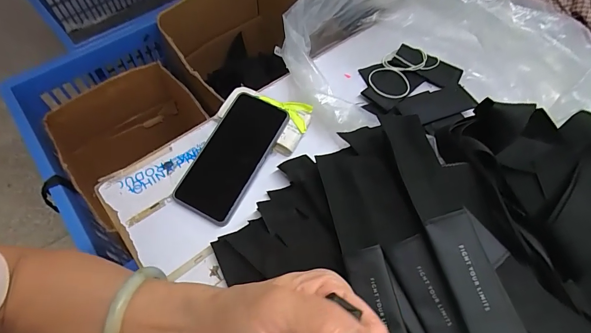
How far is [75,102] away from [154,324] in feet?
2.612

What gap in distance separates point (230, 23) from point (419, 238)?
39.79 inches

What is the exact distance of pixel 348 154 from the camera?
37.4cm

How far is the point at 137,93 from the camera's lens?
0.974m

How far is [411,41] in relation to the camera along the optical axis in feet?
1.828

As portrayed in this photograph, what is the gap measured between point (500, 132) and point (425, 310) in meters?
0.206

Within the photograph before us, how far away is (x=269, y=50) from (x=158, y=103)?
42.1cm

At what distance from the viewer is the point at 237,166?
0.449m

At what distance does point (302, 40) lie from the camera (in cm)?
48.1

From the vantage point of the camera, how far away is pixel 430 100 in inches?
19.28

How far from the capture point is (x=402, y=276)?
0.310m

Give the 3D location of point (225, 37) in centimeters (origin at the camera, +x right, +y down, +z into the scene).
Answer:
(-23.3, -43.1, 114.9)

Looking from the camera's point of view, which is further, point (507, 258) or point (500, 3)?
point (500, 3)

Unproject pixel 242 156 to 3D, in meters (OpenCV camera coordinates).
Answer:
(-0.070, -0.013, 0.453)

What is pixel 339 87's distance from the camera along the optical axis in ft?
1.700

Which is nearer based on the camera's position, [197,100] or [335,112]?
[335,112]

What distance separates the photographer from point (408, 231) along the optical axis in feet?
1.024

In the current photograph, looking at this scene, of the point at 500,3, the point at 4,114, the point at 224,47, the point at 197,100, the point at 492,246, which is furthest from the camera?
the point at 4,114

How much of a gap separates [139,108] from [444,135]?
900 mm

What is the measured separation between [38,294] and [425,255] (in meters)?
0.309

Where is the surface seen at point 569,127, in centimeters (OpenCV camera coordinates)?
(30.3, -4.3, 38.1)

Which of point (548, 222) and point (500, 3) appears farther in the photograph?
point (500, 3)

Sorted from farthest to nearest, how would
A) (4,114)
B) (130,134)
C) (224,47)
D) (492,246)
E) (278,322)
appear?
1. (4,114)
2. (224,47)
3. (130,134)
4. (492,246)
5. (278,322)
